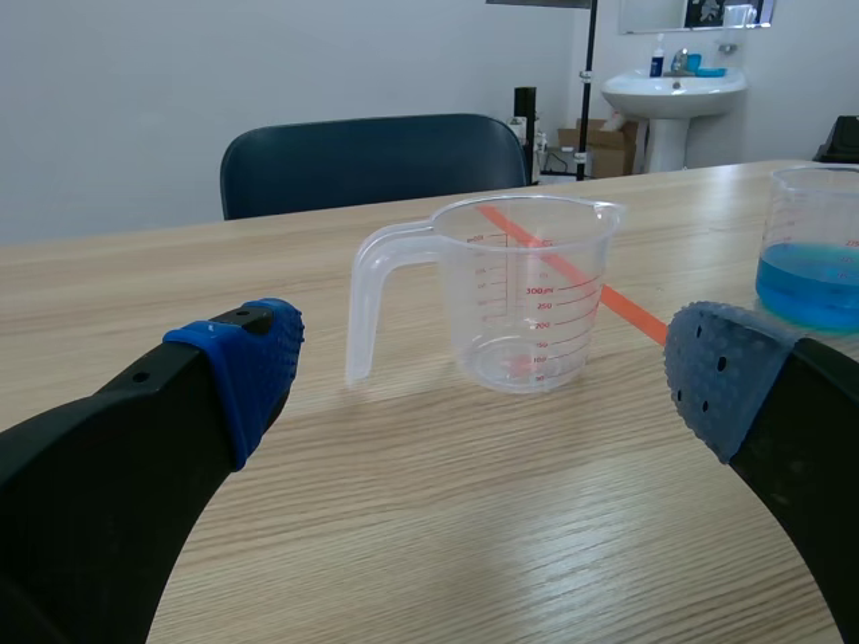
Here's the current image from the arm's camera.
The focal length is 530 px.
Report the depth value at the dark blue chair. 72.6 centimeters
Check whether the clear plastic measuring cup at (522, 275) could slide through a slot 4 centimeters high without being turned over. no
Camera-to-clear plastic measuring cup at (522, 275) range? 23.0 centimeters
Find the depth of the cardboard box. 214.6 centimeters
